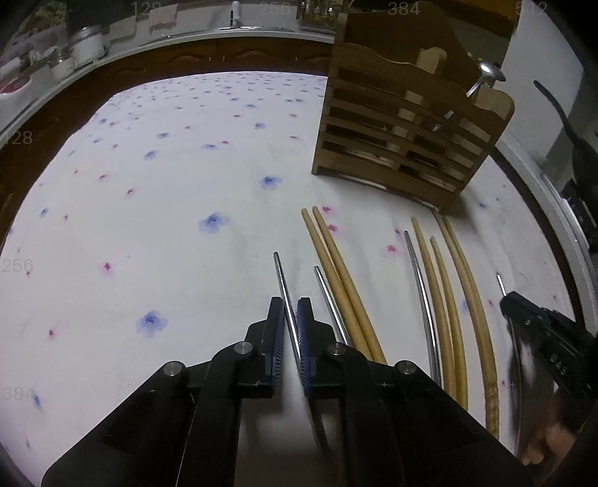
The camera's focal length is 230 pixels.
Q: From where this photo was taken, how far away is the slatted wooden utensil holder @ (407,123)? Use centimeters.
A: ~13.3 centimeters.
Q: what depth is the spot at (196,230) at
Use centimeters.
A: ~14.5 centimeters.
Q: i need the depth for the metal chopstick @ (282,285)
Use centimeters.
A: ~13.2 centimeters.
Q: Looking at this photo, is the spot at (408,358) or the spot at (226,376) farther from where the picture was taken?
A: The spot at (408,358).
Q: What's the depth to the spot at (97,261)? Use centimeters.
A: ~12.1 centimeters.
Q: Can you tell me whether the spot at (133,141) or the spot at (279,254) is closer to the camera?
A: The spot at (279,254).
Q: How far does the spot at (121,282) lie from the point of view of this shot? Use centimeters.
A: ~11.8 centimeters.
